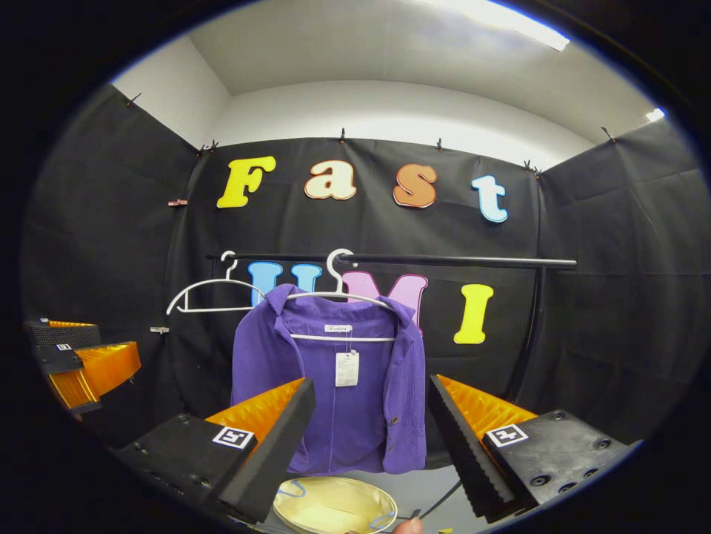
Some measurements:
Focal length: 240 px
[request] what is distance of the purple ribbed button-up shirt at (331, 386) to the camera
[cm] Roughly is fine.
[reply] about 46 cm
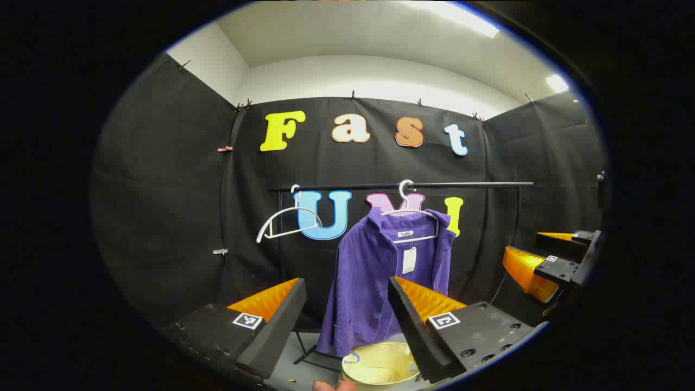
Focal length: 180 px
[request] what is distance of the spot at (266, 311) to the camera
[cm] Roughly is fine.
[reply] about 8 cm
